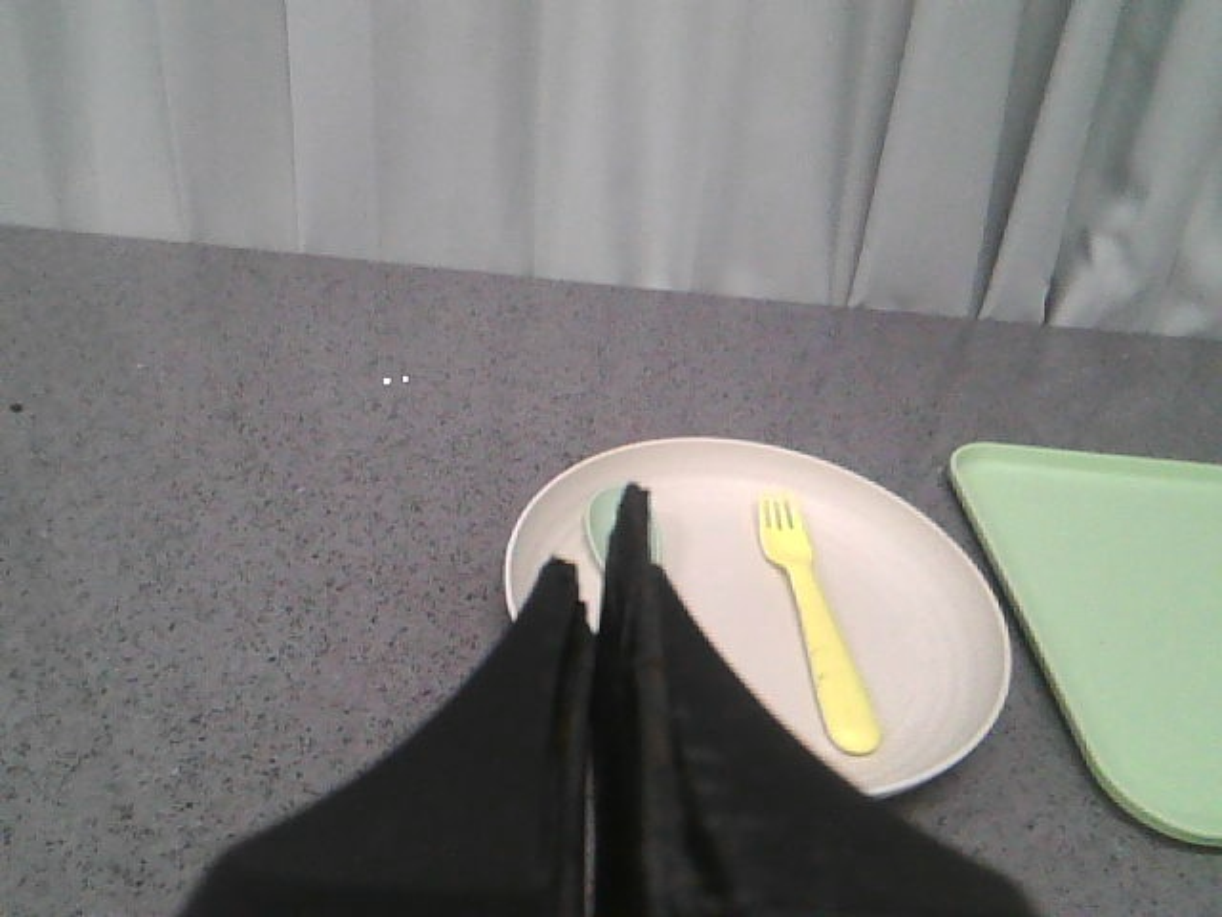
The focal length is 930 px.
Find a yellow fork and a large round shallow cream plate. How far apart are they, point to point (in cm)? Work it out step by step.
Yellow fork: at (846, 707), depth ≈ 39.6 cm
Large round shallow cream plate: at (923, 625), depth ≈ 44.7 cm
Gap across the image ≈ 5.4 cm
Depth gap = 44.7 − 39.6 = 5.1 cm
Distance = √(gap across the image² + depth gap²) = √(5.4² + 5.1²) = 7.4 cm
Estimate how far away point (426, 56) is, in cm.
66.1
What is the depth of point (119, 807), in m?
0.338
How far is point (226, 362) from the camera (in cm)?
59.6
